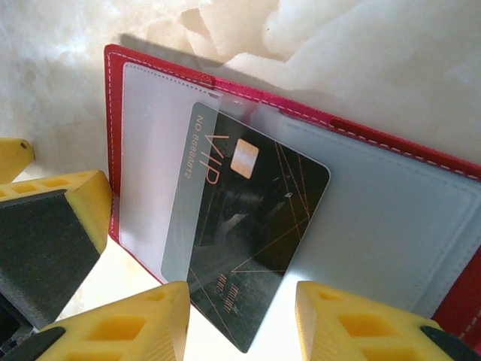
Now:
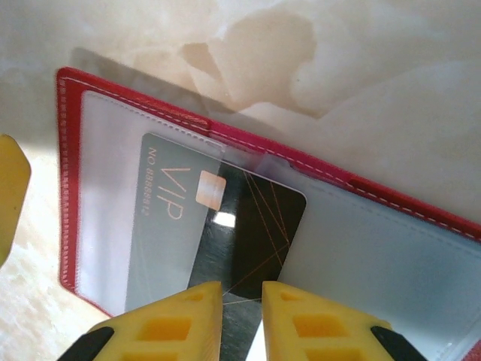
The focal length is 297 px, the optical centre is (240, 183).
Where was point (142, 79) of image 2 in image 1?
[153, 46]
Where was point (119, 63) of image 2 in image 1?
[137, 35]
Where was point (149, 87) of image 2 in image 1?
[158, 52]
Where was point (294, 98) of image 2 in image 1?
[266, 46]
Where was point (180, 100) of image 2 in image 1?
[181, 60]
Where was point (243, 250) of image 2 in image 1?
moved
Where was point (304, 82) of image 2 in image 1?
[273, 30]
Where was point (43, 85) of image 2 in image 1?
[85, 62]
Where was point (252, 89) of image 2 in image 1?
[233, 42]
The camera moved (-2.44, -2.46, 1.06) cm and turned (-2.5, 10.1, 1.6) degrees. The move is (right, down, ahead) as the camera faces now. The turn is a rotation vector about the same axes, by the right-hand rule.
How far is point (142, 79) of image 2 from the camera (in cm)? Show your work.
In image 1: (153, 46)
Lens distortion: small
Without the rotation = (153, 46) rotated by (2.5, -10.1, -1.6) degrees = (85, 23)
Shift in x = 85 − 142 = -57 px
Pixels from centre = 85 − 240 = -155 px
Depth = (focal length × move right − pixels from centre × move ahead) ÷ shift = (297 × (-2.44) − (-155) × 1.06) ÷ (-57) = (-724.68 − (-164.3)) ÷ (-57) = -560.38 ÷ (-57) = 9.8 cm
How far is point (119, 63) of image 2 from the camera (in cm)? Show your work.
In image 1: (137, 35)
Lens distortion: small
Without the rotation = (137, 35) rotated by (2.5, -10.1, -1.6) degrees = (65, 9)
Shift in x = 65 − 119 = -54 px
Pixels from centre = 65 − 240 = -175 px
Depth = (focal length × move right − pixels from centre × move ahead) ÷ shift = (297 × (-2.44) − (-175) × 1.06) ÷ (-54) = (-724.68 − (-185.5)) ÷ (-54) = -539.18 ÷ (-54) = 10.0 cm
